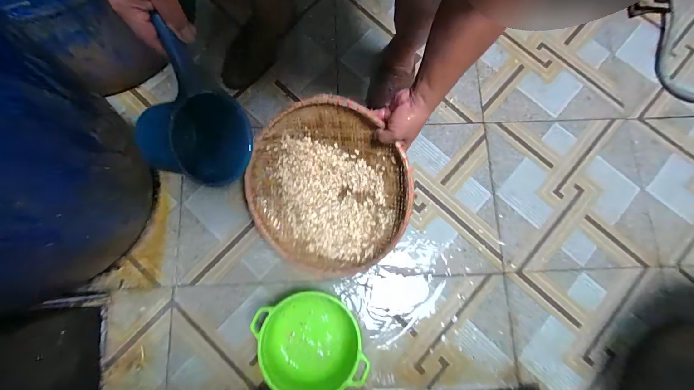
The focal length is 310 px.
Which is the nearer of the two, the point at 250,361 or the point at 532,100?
the point at 250,361

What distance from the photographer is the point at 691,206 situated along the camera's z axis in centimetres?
80.1

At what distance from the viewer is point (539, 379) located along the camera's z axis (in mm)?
710

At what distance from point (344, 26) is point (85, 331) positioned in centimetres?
98.8

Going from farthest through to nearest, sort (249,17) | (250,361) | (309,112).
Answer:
1. (249,17)
2. (250,361)
3. (309,112)

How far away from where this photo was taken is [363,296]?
2.441 feet

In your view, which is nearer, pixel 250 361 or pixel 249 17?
pixel 250 361

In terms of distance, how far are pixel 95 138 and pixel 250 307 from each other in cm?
46.8

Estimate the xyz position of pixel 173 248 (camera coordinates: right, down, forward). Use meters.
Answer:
(-0.427, 0.131, 0.755)

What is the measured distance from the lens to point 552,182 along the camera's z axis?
0.838 meters

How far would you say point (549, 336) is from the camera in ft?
2.417

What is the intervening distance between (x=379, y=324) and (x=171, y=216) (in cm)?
57.8

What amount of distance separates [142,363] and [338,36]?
97.1 cm

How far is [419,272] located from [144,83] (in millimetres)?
875

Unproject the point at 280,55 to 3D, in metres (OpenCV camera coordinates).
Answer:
(-0.190, -0.397, 0.872)

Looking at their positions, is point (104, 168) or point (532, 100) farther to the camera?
point (532, 100)

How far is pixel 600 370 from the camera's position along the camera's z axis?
0.728 meters

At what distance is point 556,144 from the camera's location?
2.803 ft

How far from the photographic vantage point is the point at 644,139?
2.820ft

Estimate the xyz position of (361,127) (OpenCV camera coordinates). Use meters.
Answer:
(0.029, -0.131, 0.599)

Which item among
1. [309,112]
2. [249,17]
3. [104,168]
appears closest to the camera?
[104,168]

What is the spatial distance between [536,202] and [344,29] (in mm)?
721

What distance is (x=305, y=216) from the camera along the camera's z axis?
2.297 feet
